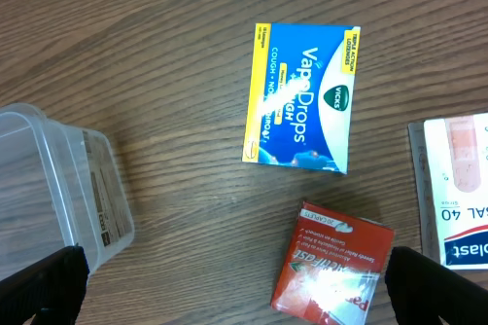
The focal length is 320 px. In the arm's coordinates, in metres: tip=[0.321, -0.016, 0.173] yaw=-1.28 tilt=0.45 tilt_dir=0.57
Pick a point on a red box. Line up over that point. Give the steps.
Red box: pixel (339, 246)
Where the gripper would land: (261, 190)
Offset right in the picture ≈ 0.060 m
Offset up in the picture ≈ -0.037 m
Picture right, in the arm's axes = (cos(yaw), sin(yaw)) = (cos(-1.28), sin(-1.28)) = (0.287, -0.958)
Picture up, in the arm's axes = (-sin(yaw), cos(yaw)) = (0.958, 0.287)
Move = offset right · picture right + offset up · picture up = 0.060 · (0.287, -0.958) + (-0.037) · (0.958, 0.287) = (-0.018, -0.068) m
Target = tip + move = (0.321, -0.016) + (-0.018, -0.068) = (0.303, -0.084) m
Distance to move = √((-0.018)² + (-0.068)²) = 0.070 m
Already lined up (within 0.02 m)? 0.070 ≥ 0.02, so no
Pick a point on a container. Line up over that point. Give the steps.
Container: pixel (24, 193)
Where the gripper would land: (261, 190)
Offset right in the picture ≈ -0.234 m
Offset up in the picture ≈ -0.009 m
Picture right, in the arm's axes = (cos(yaw), sin(yaw)) = (cos(-1.28), sin(-1.28)) = (0.287, -0.958)
Picture up, in the arm's axes = (-sin(yaw), cos(yaw)) = (0.958, 0.287)
Move = offset right · picture right + offset up · picture up = -0.234 · (0.287, -0.958) + (-0.009) · (0.958, 0.287) = (-0.076, 0.222) m
Target = tip + move = (0.321, -0.016) + (-0.076, 0.222) = (0.245, 0.206) m
Distance to move = √((-0.076)² + 0.222²) = 0.235 m
Already lined up (within 0.02 m)? 0.235 ≥ 0.02, so no
